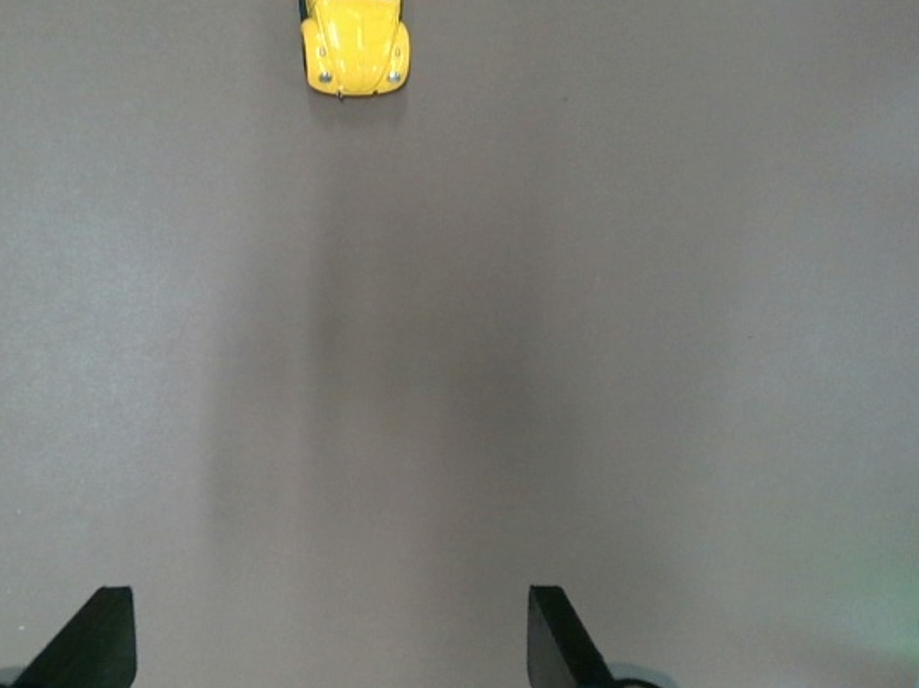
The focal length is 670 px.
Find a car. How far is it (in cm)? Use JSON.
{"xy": [354, 6], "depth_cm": 27.9}
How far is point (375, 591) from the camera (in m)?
0.340
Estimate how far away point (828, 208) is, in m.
0.374
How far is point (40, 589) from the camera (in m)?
0.307
